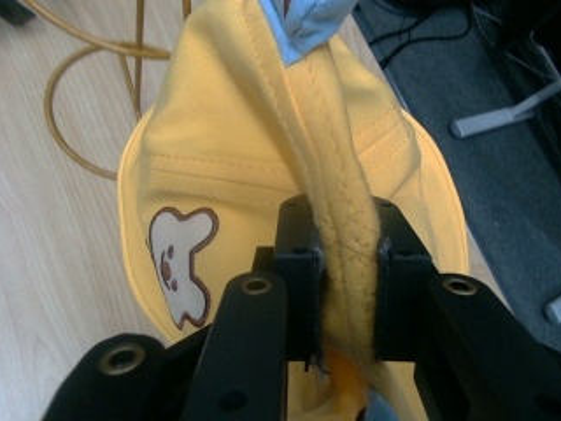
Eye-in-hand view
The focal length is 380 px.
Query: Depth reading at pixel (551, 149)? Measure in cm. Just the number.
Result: 163.0
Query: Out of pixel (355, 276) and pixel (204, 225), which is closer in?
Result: pixel (355, 276)
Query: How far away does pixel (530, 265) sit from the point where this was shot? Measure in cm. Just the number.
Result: 137.4
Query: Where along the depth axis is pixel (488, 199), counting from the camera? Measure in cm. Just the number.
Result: 140.1
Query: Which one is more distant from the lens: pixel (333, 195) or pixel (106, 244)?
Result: pixel (106, 244)
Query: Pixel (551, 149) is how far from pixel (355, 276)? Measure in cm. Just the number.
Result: 196.9
